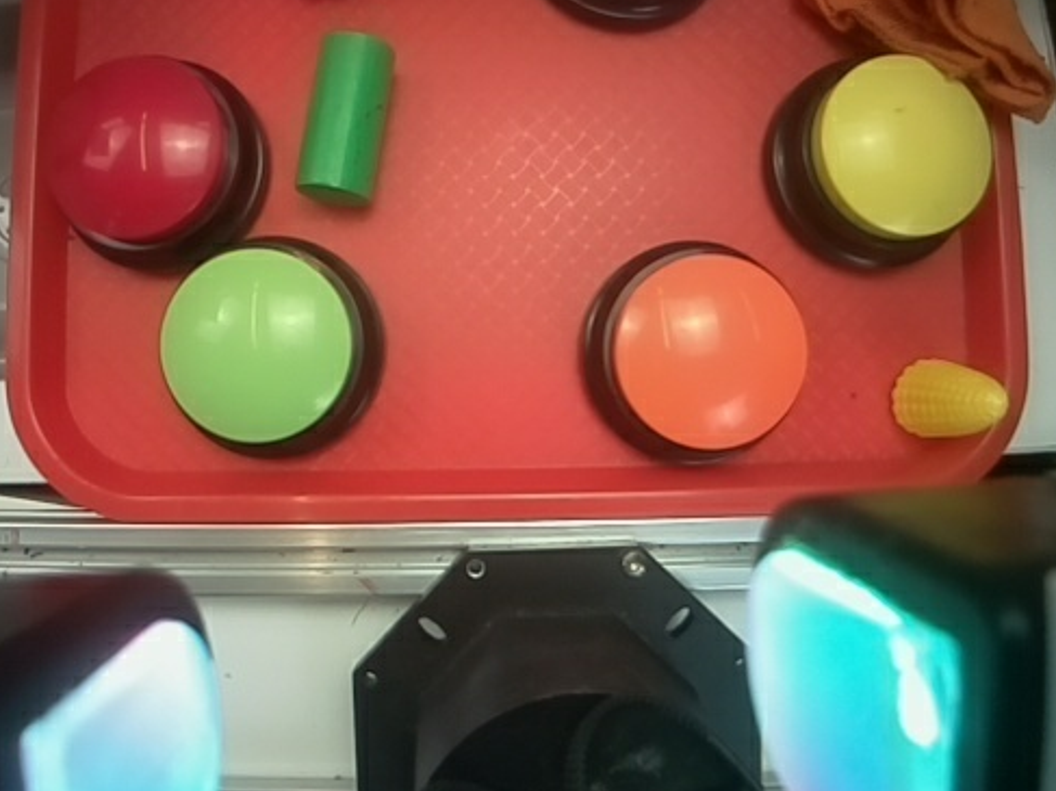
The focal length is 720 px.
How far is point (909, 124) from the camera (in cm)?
28.0
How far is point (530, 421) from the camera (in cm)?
31.5
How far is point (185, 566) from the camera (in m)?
0.315
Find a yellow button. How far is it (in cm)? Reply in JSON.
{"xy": [903, 139], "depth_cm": 28.1}
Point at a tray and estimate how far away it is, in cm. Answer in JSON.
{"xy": [556, 146], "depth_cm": 32.2}
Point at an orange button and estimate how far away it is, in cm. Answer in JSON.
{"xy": [710, 347], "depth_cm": 27.8}
